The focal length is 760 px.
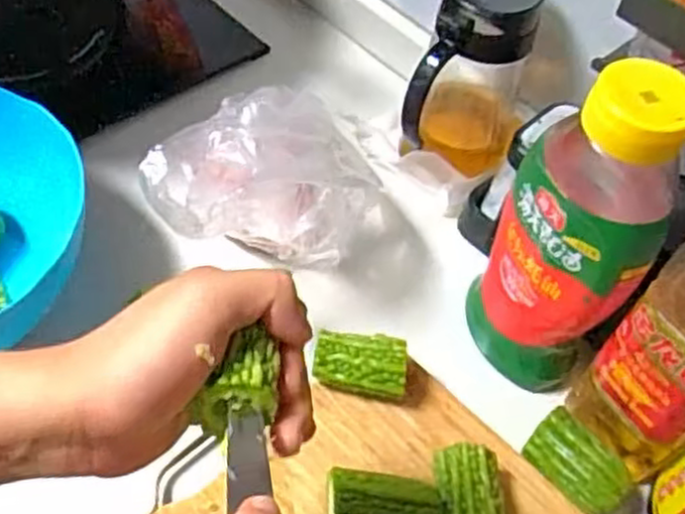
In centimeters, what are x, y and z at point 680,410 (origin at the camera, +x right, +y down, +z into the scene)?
(18.9, 8.6, 43.1)

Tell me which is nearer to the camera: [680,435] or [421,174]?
[680,435]

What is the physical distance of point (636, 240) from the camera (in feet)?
1.353

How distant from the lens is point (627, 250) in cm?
41.7

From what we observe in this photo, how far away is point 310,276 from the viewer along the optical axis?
0.589 meters

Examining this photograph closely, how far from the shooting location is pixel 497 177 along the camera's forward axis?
1.989 feet

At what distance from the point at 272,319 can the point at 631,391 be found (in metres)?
0.266

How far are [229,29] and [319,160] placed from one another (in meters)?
0.319

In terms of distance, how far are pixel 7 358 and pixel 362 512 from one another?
23.2cm

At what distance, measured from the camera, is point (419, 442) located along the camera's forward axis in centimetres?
49.2

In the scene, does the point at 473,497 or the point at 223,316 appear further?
the point at 473,497

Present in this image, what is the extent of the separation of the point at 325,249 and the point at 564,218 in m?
0.205

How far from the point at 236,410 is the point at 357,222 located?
0.329 meters

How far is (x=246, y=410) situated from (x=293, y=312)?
4.0 centimetres

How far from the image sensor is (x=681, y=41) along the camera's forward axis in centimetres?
42.1

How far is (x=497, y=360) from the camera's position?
549mm

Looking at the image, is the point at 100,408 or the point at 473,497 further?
the point at 473,497

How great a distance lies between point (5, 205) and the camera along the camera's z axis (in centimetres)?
56.9

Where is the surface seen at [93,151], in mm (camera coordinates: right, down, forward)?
(-208, -88, 633)

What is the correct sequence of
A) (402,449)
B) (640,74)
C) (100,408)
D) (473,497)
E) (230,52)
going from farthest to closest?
(230,52), (402,449), (473,497), (640,74), (100,408)

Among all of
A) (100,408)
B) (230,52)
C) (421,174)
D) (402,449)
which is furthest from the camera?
(230,52)

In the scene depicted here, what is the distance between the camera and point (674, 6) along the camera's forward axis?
40.9 cm

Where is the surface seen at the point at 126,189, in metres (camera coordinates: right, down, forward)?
(-0.182, -0.057, 0.640)
